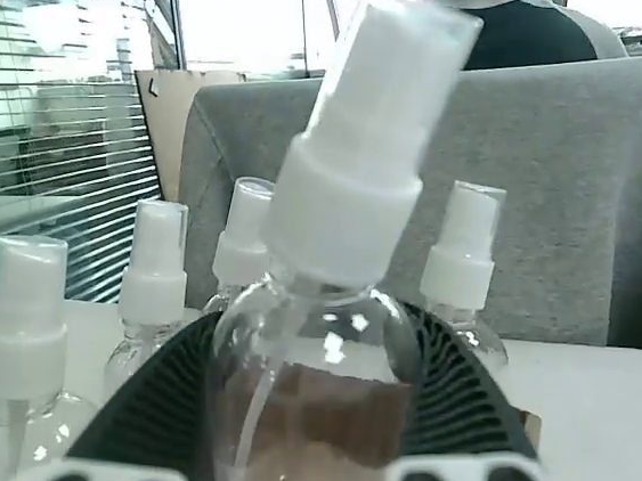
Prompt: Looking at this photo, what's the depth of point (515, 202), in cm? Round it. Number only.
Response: 39

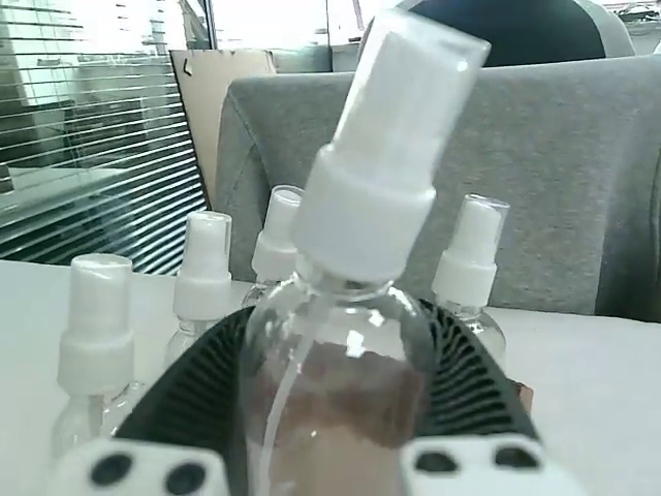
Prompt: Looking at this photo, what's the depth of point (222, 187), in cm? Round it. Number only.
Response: 50

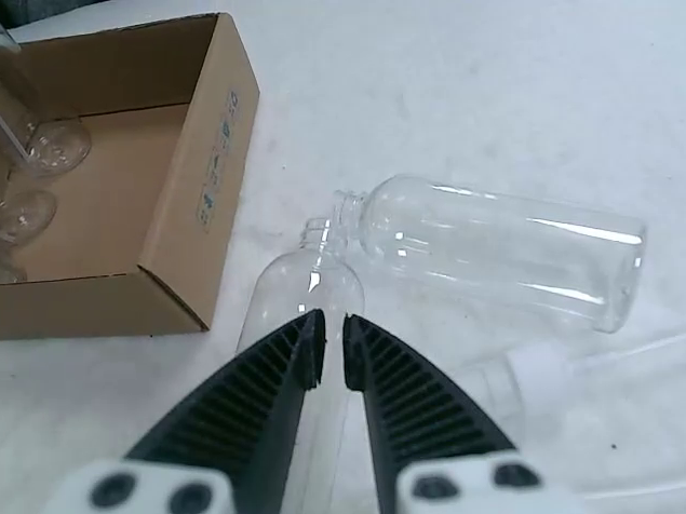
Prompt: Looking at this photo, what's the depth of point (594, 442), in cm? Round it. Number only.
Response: 17

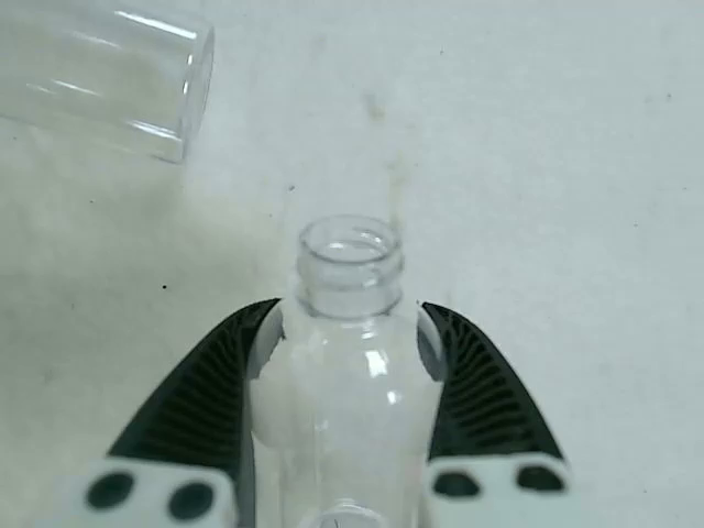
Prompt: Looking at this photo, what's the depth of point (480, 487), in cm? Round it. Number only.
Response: 7

